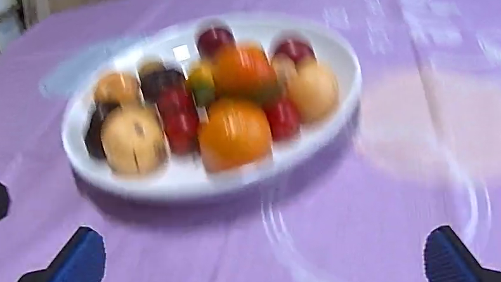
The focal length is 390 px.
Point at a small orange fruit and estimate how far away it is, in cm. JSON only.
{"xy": [236, 135], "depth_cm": 24.4}
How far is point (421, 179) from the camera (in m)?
0.248
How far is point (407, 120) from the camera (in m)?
0.300
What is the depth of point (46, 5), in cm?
137.8
